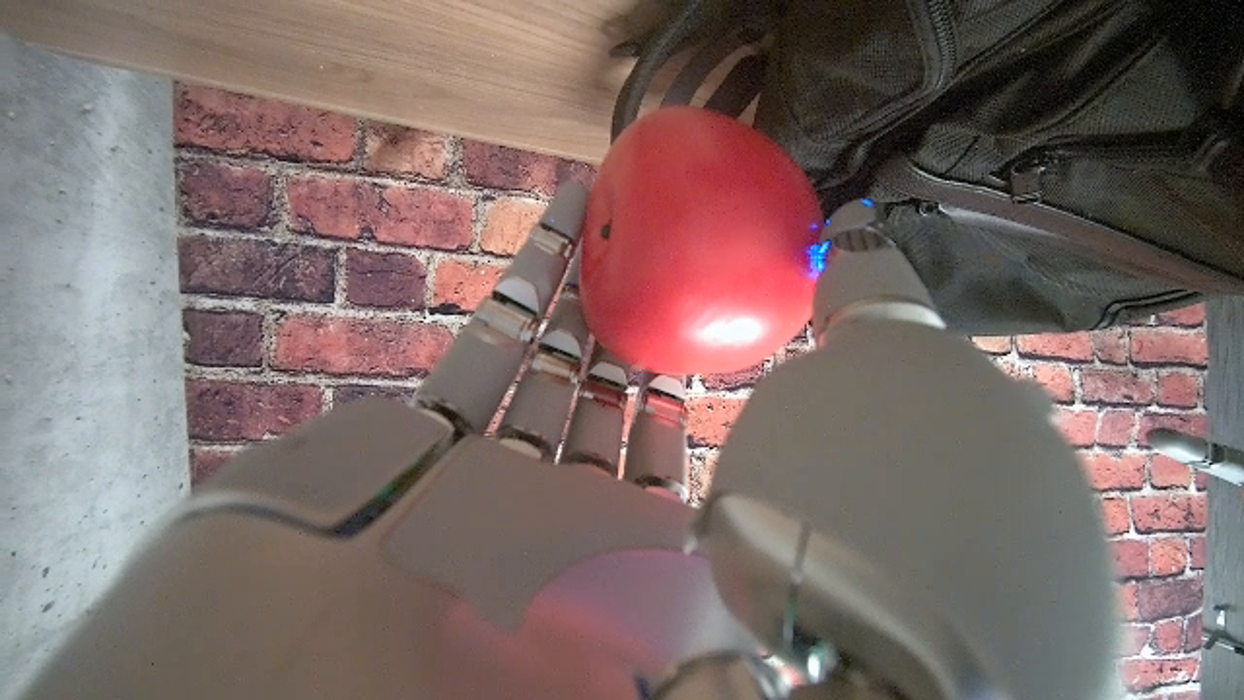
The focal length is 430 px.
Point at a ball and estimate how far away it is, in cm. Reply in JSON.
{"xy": [702, 238], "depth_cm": 10.6}
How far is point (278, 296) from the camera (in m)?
0.462
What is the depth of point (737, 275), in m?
0.107
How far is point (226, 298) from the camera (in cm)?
45.1
